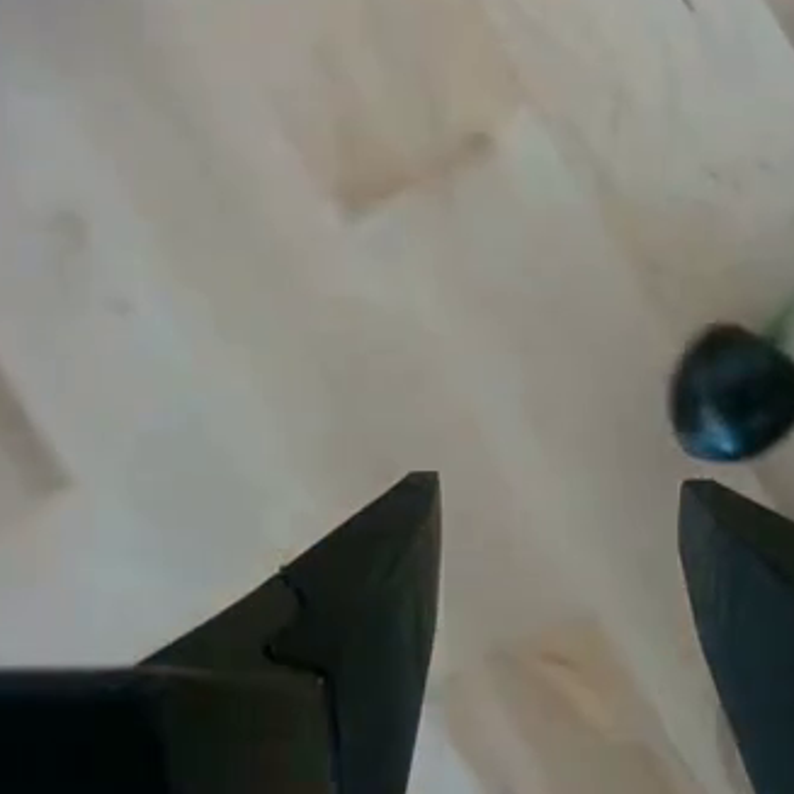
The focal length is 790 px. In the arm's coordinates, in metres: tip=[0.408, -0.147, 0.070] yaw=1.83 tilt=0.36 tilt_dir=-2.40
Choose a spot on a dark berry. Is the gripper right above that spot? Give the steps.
Dark berry: at (739, 394)
Where the gripper would land: (584, 459)
Gap right in the picture ≈ 0.027 m
Gap up in the picture ≈ 0.013 m
Picture right, in the arm's axes = (cos(yaw), sin(yaw)) = (cos(1.83), sin(1.83)) = (-0.256, 0.967)
Picture up, in the arm's axes = (-sin(yaw), cos(yaw)) = (-0.967, -0.256)
Move = gap right × picture right + gap up × picture up = 0.027 × (-0.256, 0.967) + 0.013 × (-0.967, -0.256) = (-0.019, 0.023) m
Target = tip + move = (0.408, -0.147) + (-0.019, 0.023) = (0.389, -0.124) m
Length of the move = √((-0.019)² + 0.023²) = 0.030 m
Lined up (within 0.02 m)? 0.030 ≥ 0.02, so no
